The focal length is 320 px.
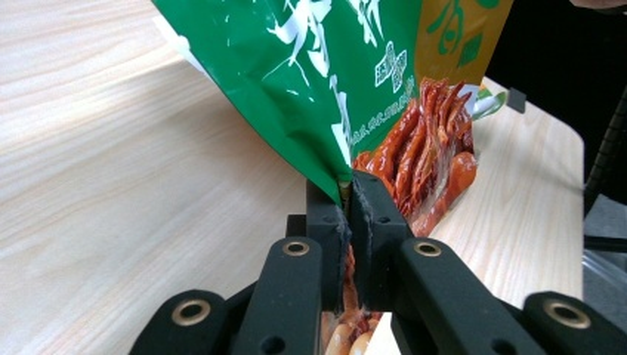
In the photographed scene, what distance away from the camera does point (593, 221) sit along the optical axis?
130.7 cm

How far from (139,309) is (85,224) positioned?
2.05 inches

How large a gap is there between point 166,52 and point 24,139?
11.6 centimetres

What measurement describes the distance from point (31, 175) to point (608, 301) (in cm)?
151.6

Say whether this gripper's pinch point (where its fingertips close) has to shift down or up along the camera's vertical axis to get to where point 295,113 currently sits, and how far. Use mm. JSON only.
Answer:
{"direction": "up", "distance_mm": 25}

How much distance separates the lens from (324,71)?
0.292 feet

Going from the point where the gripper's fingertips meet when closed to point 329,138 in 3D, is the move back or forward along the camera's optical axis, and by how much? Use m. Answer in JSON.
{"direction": "back", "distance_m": 0.022}

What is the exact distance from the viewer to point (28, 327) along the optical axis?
126 millimetres

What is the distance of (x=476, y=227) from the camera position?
228 millimetres

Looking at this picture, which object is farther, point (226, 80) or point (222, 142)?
point (222, 142)

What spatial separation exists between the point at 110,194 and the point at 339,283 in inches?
5.62

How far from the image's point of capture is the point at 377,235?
0.263 feet

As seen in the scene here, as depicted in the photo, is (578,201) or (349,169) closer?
(349,169)

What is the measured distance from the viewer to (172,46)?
10.02 inches

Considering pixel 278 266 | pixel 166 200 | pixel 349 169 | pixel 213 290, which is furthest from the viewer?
pixel 166 200

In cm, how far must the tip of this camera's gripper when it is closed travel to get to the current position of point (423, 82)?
8.3

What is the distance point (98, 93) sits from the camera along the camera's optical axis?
0.676 feet

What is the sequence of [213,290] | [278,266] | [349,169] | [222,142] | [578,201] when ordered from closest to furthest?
[278,266]
[349,169]
[213,290]
[222,142]
[578,201]

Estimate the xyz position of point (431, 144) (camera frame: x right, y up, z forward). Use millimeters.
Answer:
(60, 17, 165)

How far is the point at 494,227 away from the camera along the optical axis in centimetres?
23.3

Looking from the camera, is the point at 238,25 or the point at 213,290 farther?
the point at 213,290

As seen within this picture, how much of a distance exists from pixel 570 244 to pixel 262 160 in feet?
0.786

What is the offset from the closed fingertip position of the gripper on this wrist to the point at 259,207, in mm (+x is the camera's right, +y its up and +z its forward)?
(-41, -10, 74)

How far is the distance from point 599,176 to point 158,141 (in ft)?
1.175

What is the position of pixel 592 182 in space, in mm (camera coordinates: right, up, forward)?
(250, -4, 286)

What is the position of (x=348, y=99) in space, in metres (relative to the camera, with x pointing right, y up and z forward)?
(0.011, 0.025, 0.104)

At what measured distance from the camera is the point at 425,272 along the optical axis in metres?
0.065
